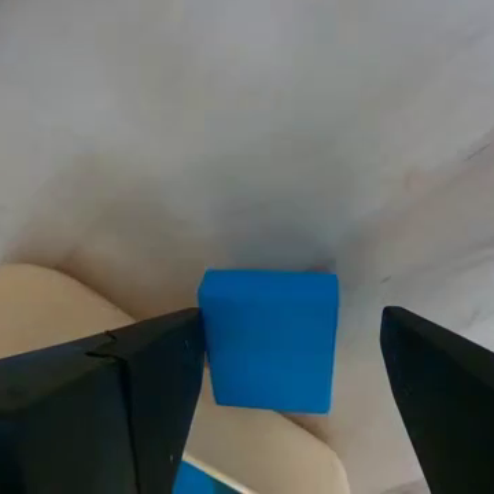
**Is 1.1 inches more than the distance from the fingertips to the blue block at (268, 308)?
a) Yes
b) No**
a)

